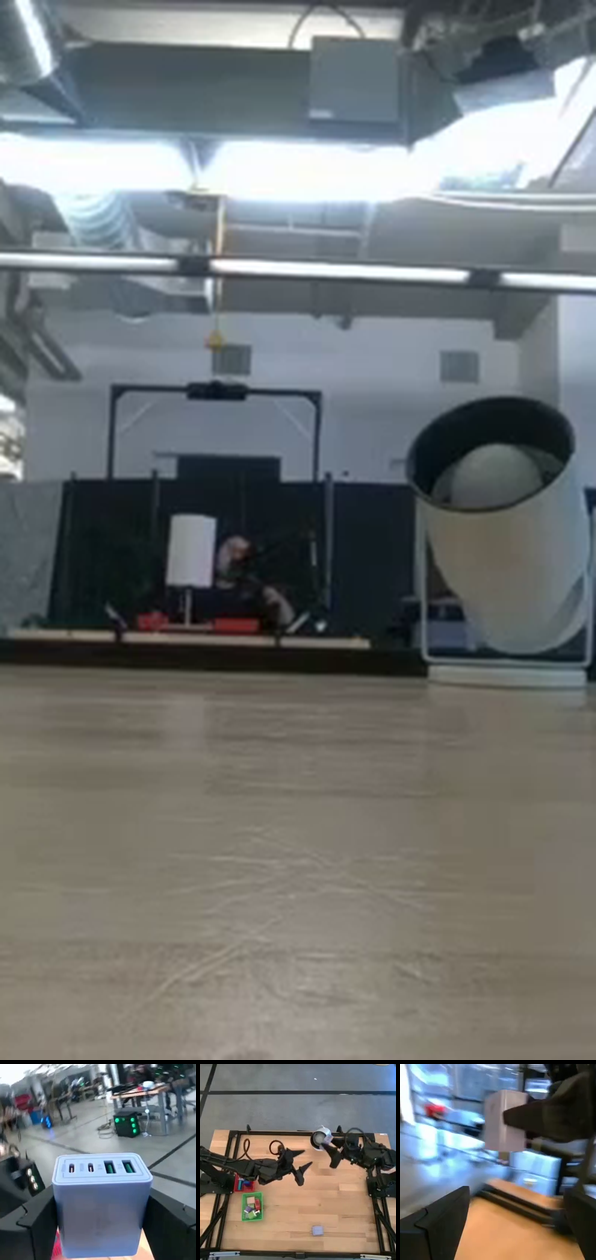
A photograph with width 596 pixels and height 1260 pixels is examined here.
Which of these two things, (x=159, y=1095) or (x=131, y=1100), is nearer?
(x=159, y=1095)

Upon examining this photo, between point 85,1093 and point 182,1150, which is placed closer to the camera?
point 182,1150

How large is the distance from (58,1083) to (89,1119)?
1507 millimetres

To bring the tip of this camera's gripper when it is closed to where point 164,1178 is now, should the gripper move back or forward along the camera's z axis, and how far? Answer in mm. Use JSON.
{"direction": "forward", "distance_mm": 2137}

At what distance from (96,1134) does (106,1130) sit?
266 mm

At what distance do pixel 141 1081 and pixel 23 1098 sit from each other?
365.5 centimetres

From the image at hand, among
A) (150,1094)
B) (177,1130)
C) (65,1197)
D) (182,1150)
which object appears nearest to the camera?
(65,1197)

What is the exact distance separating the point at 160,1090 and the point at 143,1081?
1.687ft

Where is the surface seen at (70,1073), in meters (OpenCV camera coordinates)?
(-0.877, -2.792, 5.527)

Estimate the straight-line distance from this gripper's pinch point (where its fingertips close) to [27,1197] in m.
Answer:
0.113

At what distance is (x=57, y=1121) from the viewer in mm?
6034

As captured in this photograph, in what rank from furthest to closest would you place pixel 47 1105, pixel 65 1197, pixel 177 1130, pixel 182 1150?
pixel 47 1105 > pixel 177 1130 > pixel 182 1150 > pixel 65 1197

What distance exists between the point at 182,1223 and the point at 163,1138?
3.478m

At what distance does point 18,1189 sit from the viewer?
0.195m

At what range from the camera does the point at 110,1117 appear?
5186 mm

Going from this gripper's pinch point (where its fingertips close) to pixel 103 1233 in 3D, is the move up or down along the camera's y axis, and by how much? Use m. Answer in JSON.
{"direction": "down", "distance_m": 0.019}

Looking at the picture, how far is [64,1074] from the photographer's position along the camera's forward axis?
5.480 meters

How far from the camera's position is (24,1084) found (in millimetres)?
5176

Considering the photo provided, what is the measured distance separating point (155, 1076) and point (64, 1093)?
3293 mm

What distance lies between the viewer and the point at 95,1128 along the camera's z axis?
16.085 ft

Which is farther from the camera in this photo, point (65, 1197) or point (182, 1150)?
point (182, 1150)

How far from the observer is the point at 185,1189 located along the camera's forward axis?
1.991m

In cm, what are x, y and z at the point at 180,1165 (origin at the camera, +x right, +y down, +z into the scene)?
(107.9, 4.6, 241.7)

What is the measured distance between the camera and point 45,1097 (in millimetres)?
5560

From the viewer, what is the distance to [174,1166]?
7.955ft

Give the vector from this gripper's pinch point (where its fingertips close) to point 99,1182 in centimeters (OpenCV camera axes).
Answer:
(-0.1, -0.9, -3.4)

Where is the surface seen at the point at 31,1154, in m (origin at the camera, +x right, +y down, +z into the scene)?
(-1.693, -0.201, 4.362)
